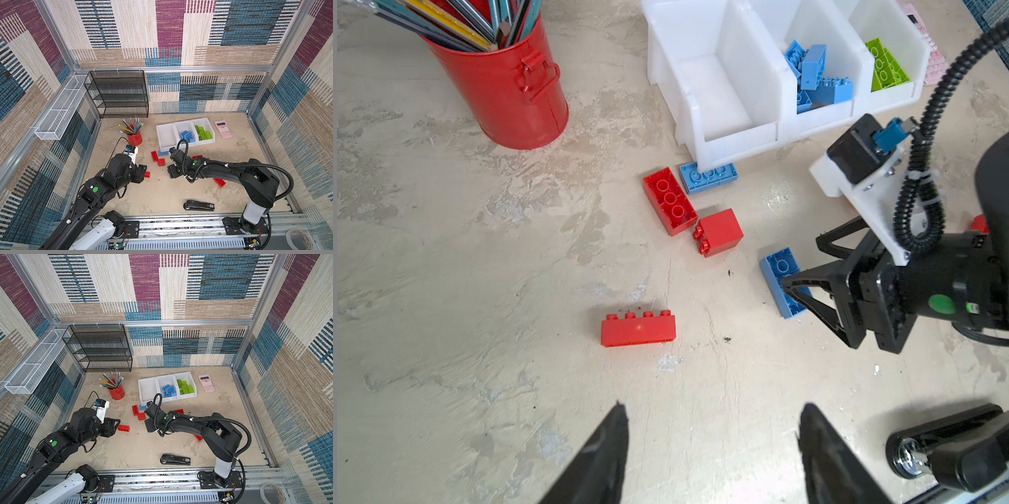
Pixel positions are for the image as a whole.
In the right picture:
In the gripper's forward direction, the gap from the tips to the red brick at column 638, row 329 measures 15.2 cm.
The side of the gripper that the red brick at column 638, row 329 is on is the left.
